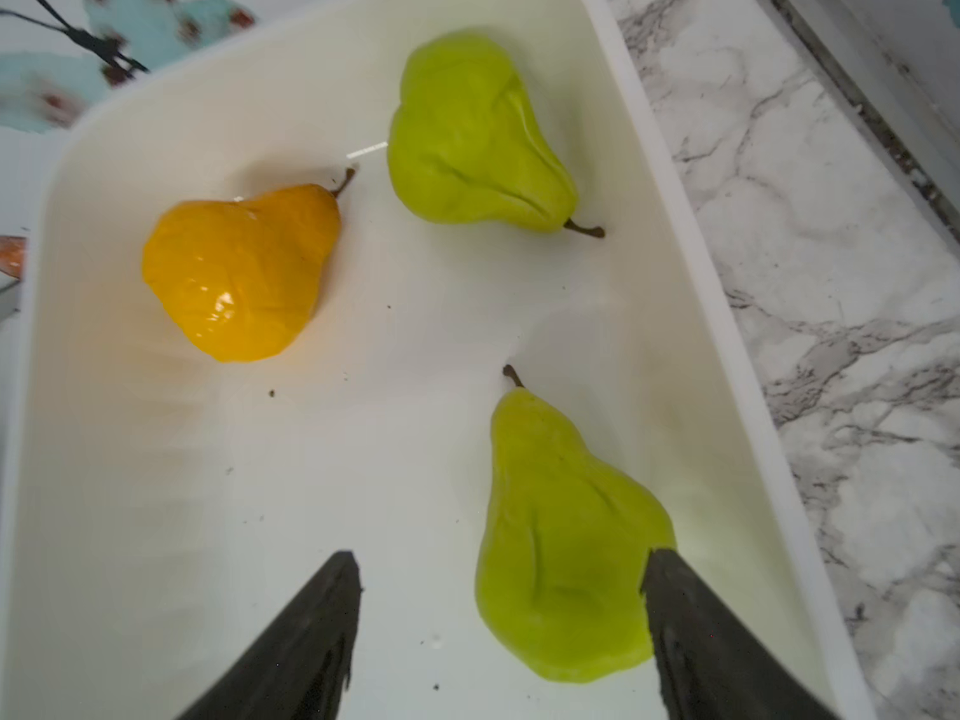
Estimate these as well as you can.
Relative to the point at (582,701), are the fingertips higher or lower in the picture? higher
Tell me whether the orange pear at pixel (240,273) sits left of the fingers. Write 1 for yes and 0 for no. 1
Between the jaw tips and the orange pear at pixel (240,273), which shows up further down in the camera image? the jaw tips
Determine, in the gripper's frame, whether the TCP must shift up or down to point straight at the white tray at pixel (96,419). down
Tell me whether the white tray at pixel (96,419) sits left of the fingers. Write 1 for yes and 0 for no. 1
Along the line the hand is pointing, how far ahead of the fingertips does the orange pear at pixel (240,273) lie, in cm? 10.0 cm
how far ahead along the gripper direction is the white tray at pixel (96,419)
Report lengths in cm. 8.1 cm
